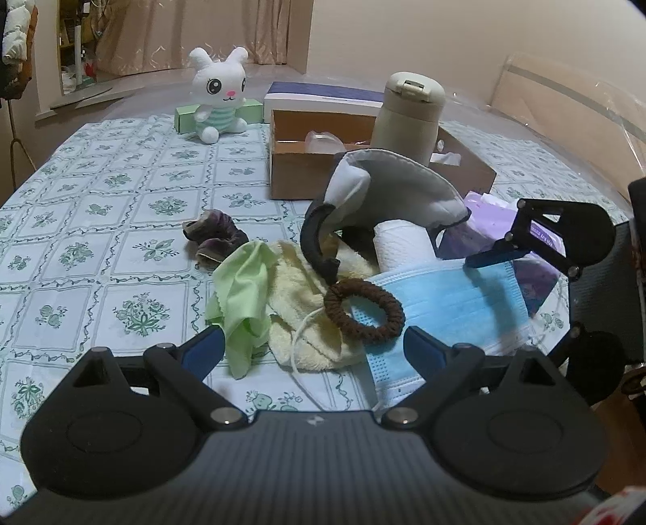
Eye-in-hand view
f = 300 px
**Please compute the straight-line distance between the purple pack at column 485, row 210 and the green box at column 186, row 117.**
22.2 inches

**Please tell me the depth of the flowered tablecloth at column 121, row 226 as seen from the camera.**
11.8 inches

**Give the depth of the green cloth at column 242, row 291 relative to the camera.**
7.0 inches

